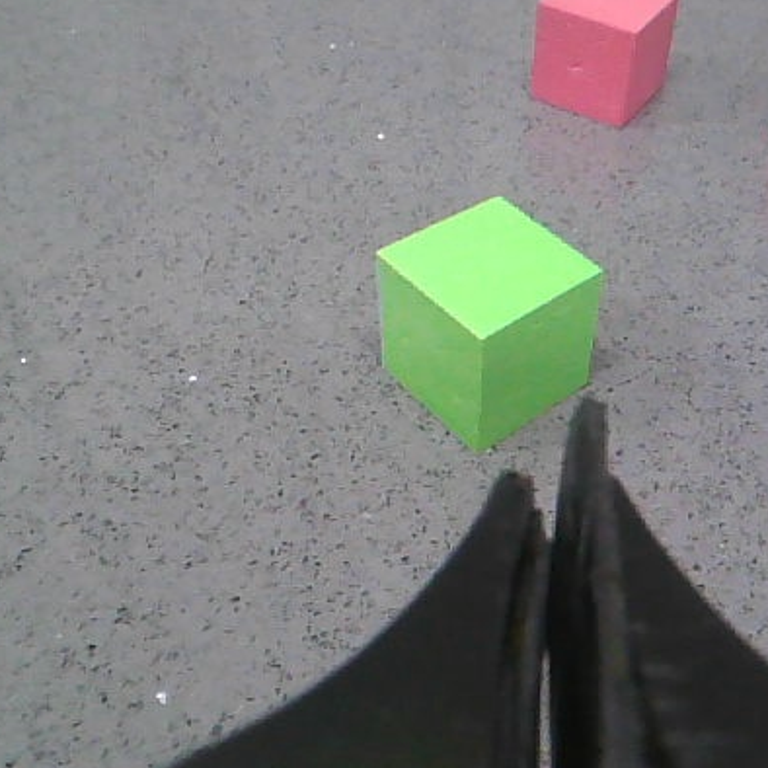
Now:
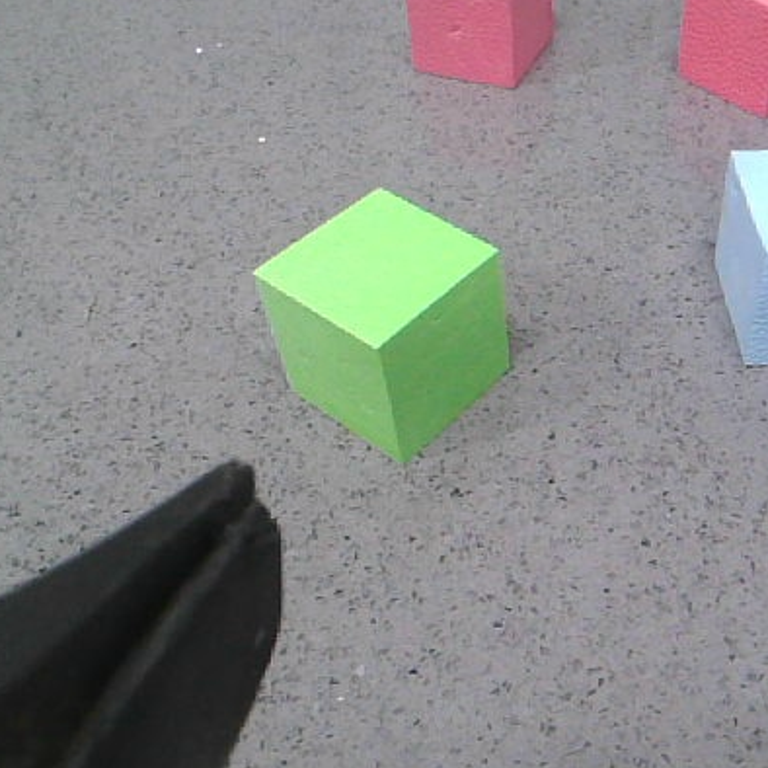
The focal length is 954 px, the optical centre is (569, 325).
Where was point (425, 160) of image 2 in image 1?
[530, 180]
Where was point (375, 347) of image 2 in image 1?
[480, 339]
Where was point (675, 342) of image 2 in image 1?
[746, 386]
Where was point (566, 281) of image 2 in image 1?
[649, 313]
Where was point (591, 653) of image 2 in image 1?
hidden
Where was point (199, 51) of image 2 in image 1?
[332, 47]
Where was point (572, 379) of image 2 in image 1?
[644, 404]
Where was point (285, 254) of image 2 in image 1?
[408, 240]
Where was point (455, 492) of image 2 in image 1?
hidden
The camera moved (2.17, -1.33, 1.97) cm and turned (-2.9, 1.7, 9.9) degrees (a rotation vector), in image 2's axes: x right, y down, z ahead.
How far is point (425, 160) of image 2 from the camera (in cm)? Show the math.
Match in image 1: (530, 180)
Lens distortion: small
Corrected for the turn = (530, 180) rotated by (2.9, -1.7, -9.9) degrees = (472, 142)
Parallax in x = 472 - 425 = 47 px
Pixels from centre = 472 - 569 = -97 px
Depth = (focal length * move right - pixels from centre * move ahead) / parallax = (954 * 2.17 - (-97) * 1.97) / 47 = (2070.18 - (-191.09)) / 47 = 2261.27 / 47 = 48.1 cm
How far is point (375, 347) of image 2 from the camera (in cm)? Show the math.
Match in image 1: (480, 339)
Lens distortion: small
Corrected for the turn = (480, 339) rotated by (2.9, -1.7, -9.9) degrees = (451, 308)
Parallax in x = 451 - 375 = 76 px
Pixels from centre = 451 - 569 = -118 px
Depth = (focal length * move right - pixels from centre * move ahead) / parallax = (954 * 2.17 - (-118) * 1.97) / 76 = (2070.18 - (-232.46)) / 76 = 2302.64 / 76 = 30.3 cm
